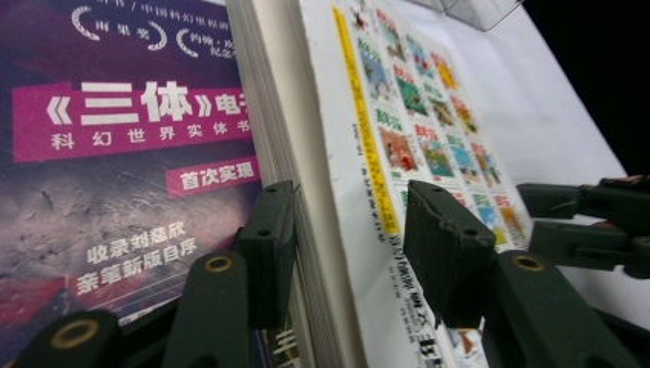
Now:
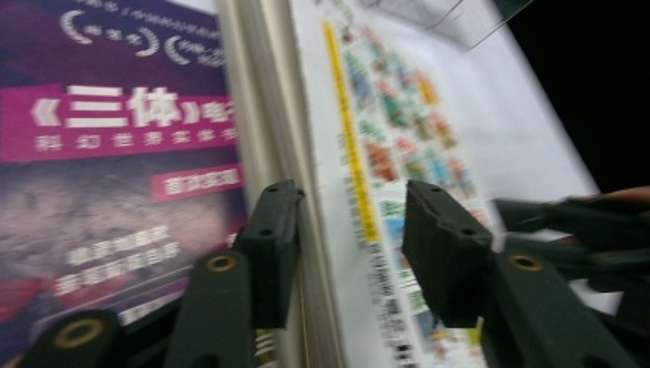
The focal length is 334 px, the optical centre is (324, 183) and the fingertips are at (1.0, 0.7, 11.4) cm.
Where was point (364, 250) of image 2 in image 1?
[384, 242]
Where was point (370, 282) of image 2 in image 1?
[392, 275]
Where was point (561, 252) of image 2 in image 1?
[599, 237]
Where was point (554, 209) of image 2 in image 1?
[587, 193]
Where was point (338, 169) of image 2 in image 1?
[354, 160]
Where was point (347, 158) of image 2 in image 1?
[362, 148]
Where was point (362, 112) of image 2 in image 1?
[377, 100]
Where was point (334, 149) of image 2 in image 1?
[350, 139]
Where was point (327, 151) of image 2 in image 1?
[340, 142]
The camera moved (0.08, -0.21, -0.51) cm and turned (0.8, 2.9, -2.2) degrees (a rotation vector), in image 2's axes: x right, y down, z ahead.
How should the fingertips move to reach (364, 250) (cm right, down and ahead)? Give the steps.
In image 1: (384, 242)
Lens distortion: small
Corrected for the turn = (384, 242) rotated by (-0.8, -2.9, 2.2) degrees = (364, 248)
Shift in y = 248 − 250 = -2 px, too small to triangulate
Depth by eye ≈ 11.5 cm
Right of the camera = (x − centre x) × depth / focal length = (364 − 324) × 11.5 / 334 = 1.4 cm
Down from the camera = (y − centre y) × depth / focal length = (250 − 183) × 11.5 / 334 = 2.3 cm
From the fingertips = (right, down, depth) − fingertips = (1.4, 2.3, 11.5) − (1.0, 0.7, 11.4) = (0.4, 1.6, 0.1) cm
Between the fingers? maybe
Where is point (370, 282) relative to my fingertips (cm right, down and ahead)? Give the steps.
In image 1: (392, 275)
Lens distortion: small
Corrected for the turn = (392, 275) rotated by (-0.8, -2.9, 2.2) degrees = (371, 281)
Shift in x = 371 − 370 = 1 px, too small to triangulate
Depth by eye ≈ 10.7 cm
Right of the camera = (x − centre x) × depth / focal length = (370 − 324) × 10.7 / 334 = 1.5 cm
Down from the camera = (y − centre y) × depth / focal length = (282 − 183) × 10.7 / 334 = 3.2 cm
From the fingertips = (right, down, depth) − fingertips = (1.5, 3.2, 10.7) − (1.0, 0.7, 11.4) = (0.5, 2.5, -0.7) cm
Between the fingers? no
